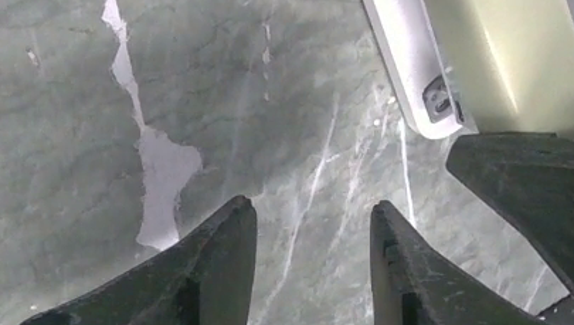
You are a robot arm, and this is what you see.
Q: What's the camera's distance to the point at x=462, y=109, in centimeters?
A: about 15.6 centimeters
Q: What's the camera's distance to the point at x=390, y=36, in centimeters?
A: about 16.8 centimeters
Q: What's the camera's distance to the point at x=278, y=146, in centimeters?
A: about 17.2 centimeters
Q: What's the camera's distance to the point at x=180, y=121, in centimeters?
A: about 15.5 centimeters
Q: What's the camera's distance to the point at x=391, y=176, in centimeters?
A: about 19.8 centimeters
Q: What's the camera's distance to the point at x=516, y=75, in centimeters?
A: about 13.8 centimeters
